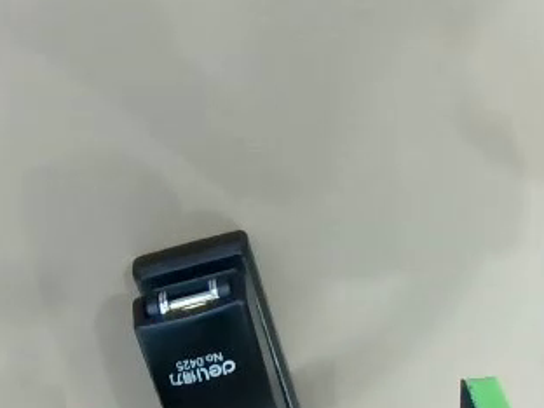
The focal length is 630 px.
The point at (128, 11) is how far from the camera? 14.4cm
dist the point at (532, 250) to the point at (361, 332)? 5.9cm
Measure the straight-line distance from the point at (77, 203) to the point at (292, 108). 6.2cm
